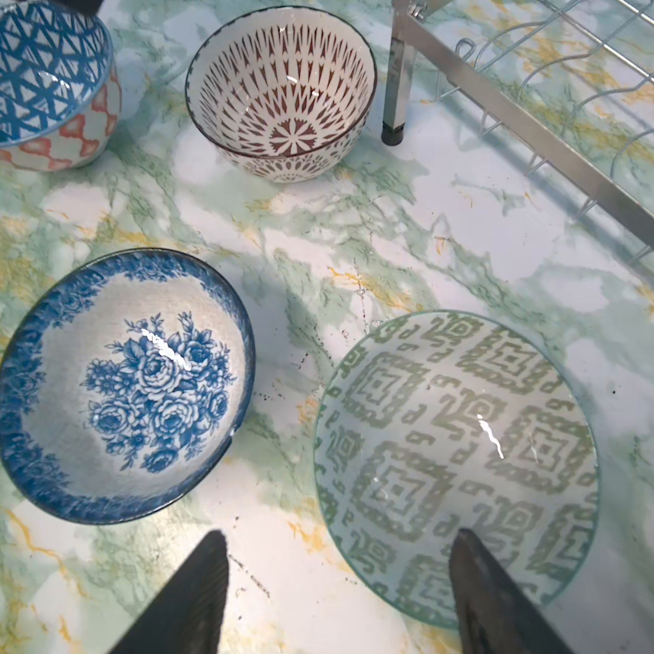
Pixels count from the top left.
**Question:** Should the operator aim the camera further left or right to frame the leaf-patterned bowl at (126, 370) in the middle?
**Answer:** left

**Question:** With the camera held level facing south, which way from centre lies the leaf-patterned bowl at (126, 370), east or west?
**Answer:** east

